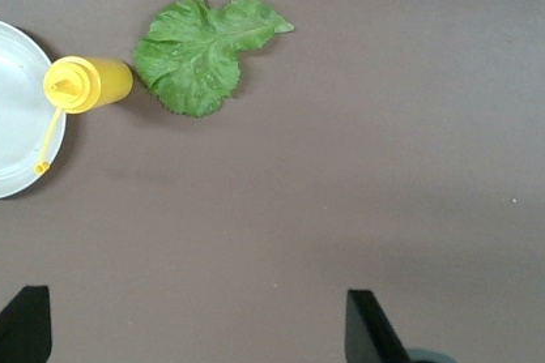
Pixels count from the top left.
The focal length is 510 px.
Input: Do you need to move left to be aligned with the leaf?
Output: Yep
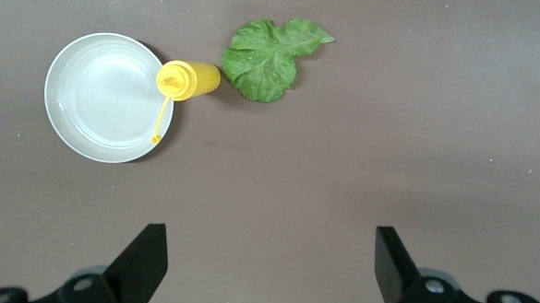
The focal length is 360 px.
Input: Do you need to move left to be aligned with the yellow bottle?
Output: Yep
